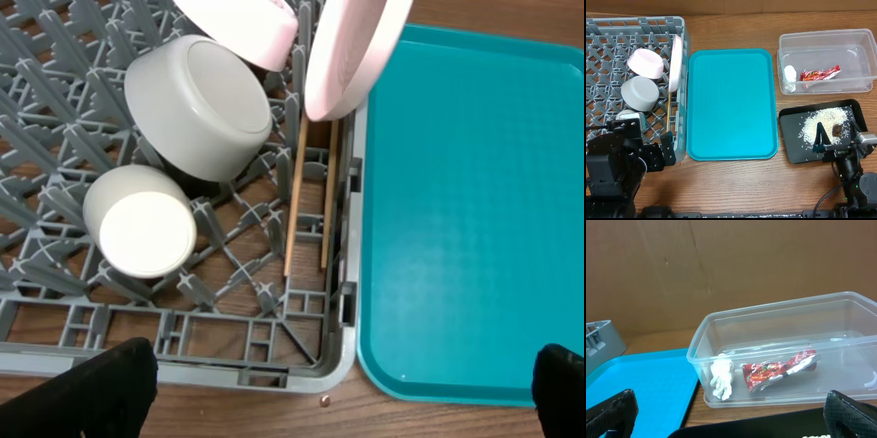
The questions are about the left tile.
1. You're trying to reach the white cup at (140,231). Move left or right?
left
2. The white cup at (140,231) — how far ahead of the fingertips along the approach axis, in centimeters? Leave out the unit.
14
